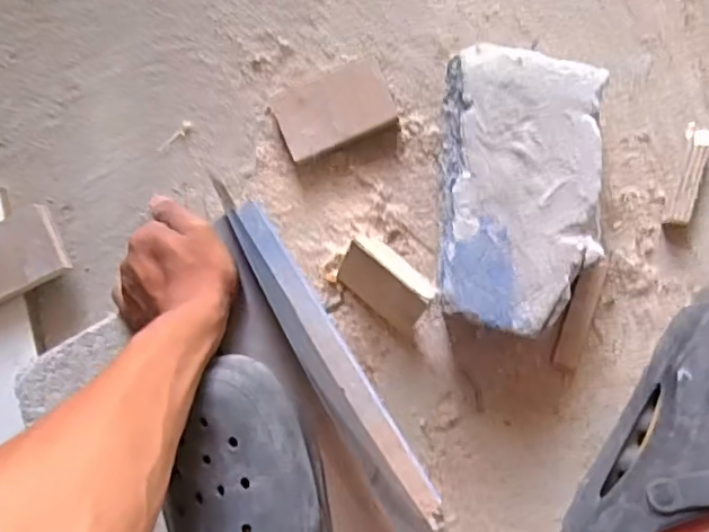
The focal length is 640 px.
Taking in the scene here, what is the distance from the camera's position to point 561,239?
0.470 metres

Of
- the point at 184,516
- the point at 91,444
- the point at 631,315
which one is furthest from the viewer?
the point at 631,315

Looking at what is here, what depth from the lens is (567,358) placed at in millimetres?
538

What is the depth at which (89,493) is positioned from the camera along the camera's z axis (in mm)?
271

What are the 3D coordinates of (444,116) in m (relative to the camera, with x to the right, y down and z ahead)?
(0.075, -0.124, 0.532)

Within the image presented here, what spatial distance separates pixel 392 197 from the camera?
0.559 metres

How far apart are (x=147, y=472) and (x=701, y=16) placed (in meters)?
0.543

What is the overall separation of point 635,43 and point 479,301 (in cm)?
26.3

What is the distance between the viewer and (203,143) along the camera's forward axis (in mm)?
588

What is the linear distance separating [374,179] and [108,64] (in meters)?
0.275

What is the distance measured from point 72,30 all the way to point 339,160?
28.6 cm

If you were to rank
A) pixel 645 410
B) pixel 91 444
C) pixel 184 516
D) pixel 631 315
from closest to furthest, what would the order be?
pixel 91 444, pixel 184 516, pixel 645 410, pixel 631 315

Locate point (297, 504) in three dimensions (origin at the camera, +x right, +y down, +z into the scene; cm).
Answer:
(-3.7, 15.5, 41.7)

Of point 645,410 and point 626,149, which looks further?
point 626,149

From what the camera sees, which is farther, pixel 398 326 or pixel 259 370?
pixel 398 326

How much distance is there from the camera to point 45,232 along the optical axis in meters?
0.567

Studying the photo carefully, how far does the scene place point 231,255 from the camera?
480mm

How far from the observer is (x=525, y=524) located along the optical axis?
54.6 centimetres

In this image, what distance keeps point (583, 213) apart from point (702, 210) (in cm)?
13.2

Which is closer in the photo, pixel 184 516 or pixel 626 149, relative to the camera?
pixel 184 516

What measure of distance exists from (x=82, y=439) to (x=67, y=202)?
1.220 feet

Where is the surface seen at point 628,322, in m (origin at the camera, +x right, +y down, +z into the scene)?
(0.229, 0.048, 0.534)

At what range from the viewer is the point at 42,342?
1.927ft
